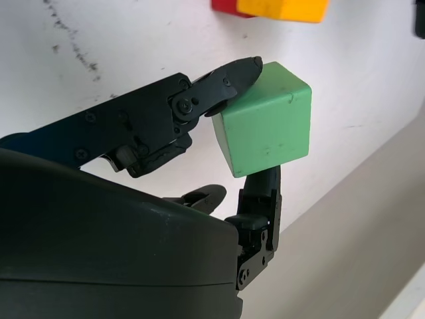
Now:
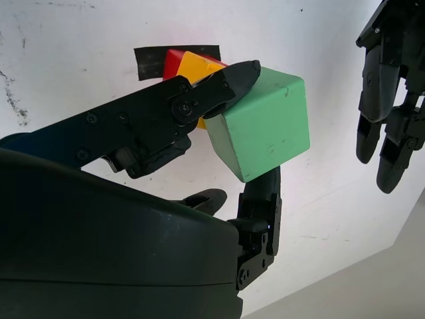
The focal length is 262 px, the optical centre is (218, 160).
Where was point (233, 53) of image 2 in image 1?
out of view
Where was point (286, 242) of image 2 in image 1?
[330, 137]
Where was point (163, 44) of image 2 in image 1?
out of view
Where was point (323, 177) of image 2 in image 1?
[359, 60]
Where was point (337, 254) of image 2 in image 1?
[371, 138]
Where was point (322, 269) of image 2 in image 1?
[359, 155]
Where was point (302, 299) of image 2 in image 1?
[344, 186]
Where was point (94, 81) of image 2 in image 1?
[148, 9]
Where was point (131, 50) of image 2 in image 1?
out of view
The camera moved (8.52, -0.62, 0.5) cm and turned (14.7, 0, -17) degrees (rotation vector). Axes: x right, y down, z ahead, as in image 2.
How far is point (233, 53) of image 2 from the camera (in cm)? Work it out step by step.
Same point in image 1: out of view, so can't triangulate
Depth ≈ 28.1 cm
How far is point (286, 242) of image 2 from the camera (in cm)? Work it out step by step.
Same point in image 1: (330, 137)
Lens distortion: small
Without the rotation = (330, 137) rotated by (-14.7, 0, 17) degrees = (325, 239)
Parallax in x = 325 - 286 = 39 px
Pixels from centre = 325 - 218 = 107 px
Depth = (focal length · move right - pixels from centre · move ahead) / parallax = (262 · 8.52 - 107 · 0.5) / 39 = (2232.24 - 53.5) / 39 = 2178.74 / 39 = 55.9 cm
